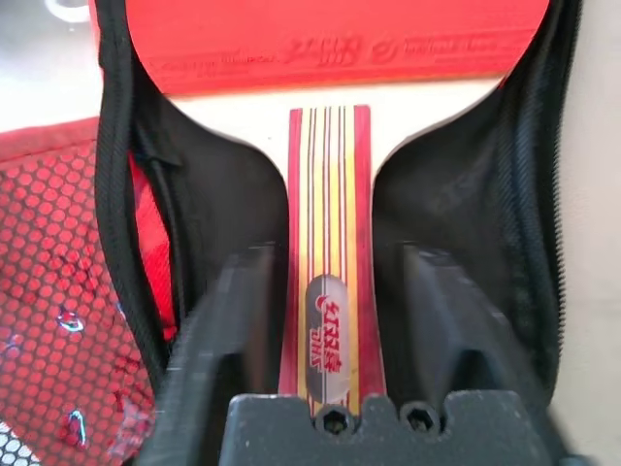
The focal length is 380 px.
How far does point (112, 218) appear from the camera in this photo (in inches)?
4.96

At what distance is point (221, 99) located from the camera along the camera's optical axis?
10.9cm

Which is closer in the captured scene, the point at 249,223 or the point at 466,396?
the point at 466,396

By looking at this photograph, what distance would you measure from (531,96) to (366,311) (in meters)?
0.095

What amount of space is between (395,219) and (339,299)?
0.046 m

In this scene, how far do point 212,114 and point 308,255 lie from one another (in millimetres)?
50

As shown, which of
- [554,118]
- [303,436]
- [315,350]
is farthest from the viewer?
[554,118]

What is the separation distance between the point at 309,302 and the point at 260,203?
5.1 cm

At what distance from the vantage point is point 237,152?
13.7 cm

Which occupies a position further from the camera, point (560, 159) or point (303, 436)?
point (560, 159)

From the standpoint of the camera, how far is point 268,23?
0.348 ft

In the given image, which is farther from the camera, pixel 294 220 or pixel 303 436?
pixel 294 220

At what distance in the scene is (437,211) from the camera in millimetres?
127

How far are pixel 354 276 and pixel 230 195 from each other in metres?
0.062

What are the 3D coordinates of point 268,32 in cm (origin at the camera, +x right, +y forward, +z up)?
(-1.0, 10.6, 5.7)

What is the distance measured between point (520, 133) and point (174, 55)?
111 millimetres

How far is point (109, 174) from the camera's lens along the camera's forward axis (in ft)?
0.420

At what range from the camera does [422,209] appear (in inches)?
5.03

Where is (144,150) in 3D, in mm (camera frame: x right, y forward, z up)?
(-57, 135, 29)

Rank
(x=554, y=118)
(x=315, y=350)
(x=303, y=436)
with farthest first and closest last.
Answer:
1. (x=554, y=118)
2. (x=315, y=350)
3. (x=303, y=436)

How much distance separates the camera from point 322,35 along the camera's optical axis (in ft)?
0.347

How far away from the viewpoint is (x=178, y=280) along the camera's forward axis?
12.9 centimetres

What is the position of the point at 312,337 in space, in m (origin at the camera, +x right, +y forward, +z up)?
(0.002, 0.092, -0.025)
